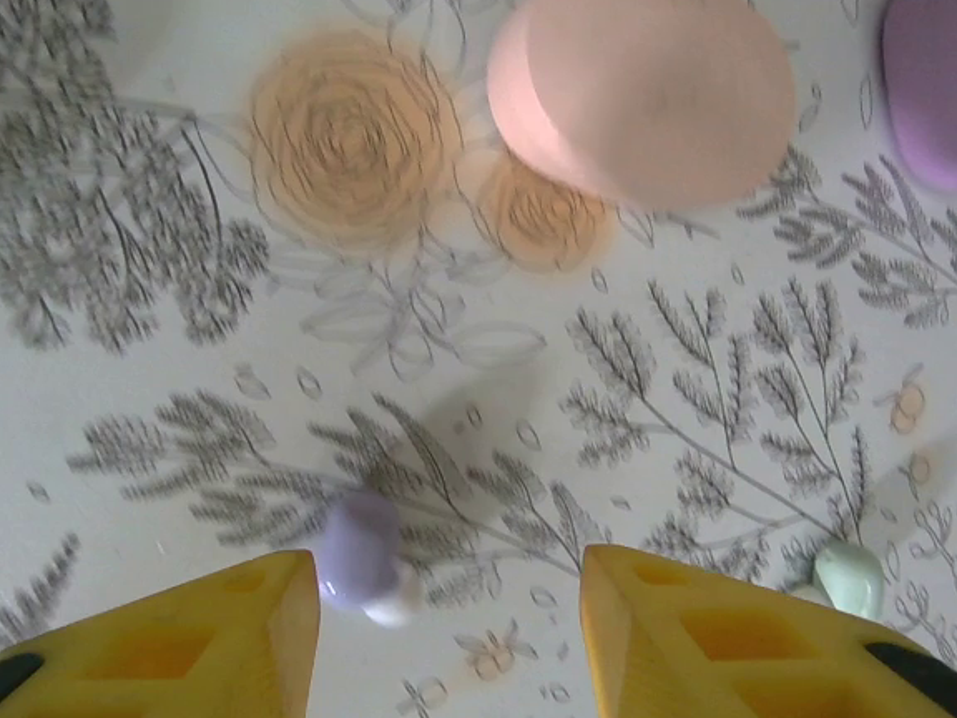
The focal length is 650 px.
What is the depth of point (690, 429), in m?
0.152
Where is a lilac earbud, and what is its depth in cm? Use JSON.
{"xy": [359, 555], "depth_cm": 12.7}
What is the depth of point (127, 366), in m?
0.114
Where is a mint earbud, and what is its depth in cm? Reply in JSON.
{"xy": [849, 579], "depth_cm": 15.6}
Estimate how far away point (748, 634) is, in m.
0.071
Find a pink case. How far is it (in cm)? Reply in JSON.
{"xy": [637, 77], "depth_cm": 11.2}
